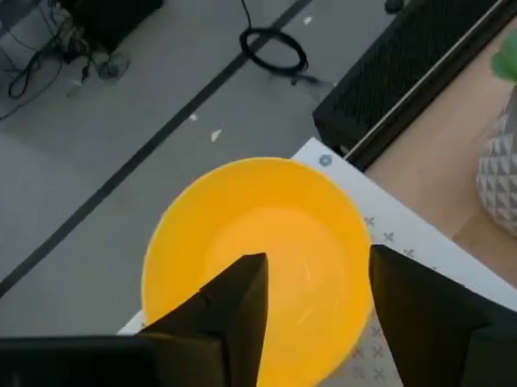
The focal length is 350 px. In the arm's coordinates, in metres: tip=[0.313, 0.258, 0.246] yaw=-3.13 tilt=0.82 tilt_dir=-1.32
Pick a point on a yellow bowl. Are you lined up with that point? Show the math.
Yellow bowl: at (264, 205)
Going straight down, the gripper lands at: (341, 299)
Error right in the picture ≈ -0.043 m
Error up in the picture ≈ 0.058 m
Picture right, in the arm's axes = (cos(yaw), sin(yaw)) = (cos(-3.13), sin(-3.13)) = (-1.000, -0.012)
Picture up, in the arm's axes = (-sin(yaw), cos(yaw)) = (0.012, -1.000)
Move = error right * picture right + error up * picture up = -0.043 * (-1.000, -0.012) + 0.058 * (0.012, -1.000) = (0.044, -0.057) m
Target = tip + move = (0.313, 0.258) + (0.044, -0.057) = (0.357, 0.201) m
Length of the move = sqrt(0.044^2 + (-0.057)^2) = 0.072 m
Lined up (within 0.02 m)? 0.072 >= 0.02, so no
